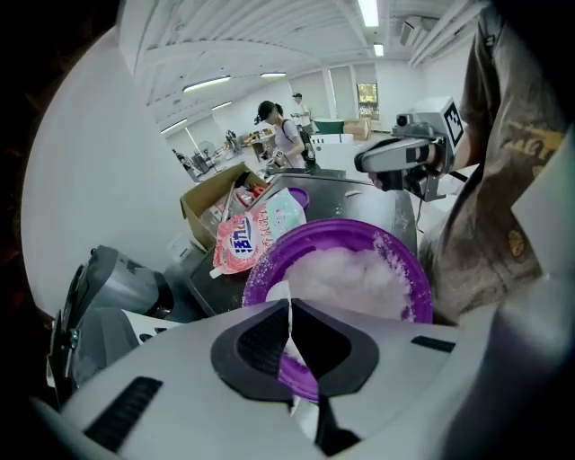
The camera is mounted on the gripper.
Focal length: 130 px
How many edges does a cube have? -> Twelve edges
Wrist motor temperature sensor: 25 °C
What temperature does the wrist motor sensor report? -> The wrist motor sensor reports 25 °C.
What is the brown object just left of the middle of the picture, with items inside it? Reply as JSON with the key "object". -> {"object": "cardboard box"}
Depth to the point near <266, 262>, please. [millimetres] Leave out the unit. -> 146
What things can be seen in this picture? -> In view are a gripper, a purple container of white powder, a pink and white bag, a cardboard box, a dark table and some people in a large white room.
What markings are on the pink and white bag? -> The bag has large white characters printed on a blue patch.
